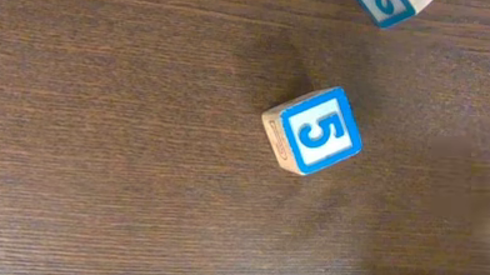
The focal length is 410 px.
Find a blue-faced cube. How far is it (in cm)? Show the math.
Position in the image: (311, 126)
Edge pixels: (299, 97), (327, 167)
Apparent size = sqrt((327 - 299)**2 + (167 - 97)**2) = 75 px
True size ~ 3.2 cm
Depth = focal length * true size / apparent size = 410 * 3.2 / 75 = 17.5 cm
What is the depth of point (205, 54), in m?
0.196
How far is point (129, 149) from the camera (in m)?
0.199
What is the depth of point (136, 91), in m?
0.196
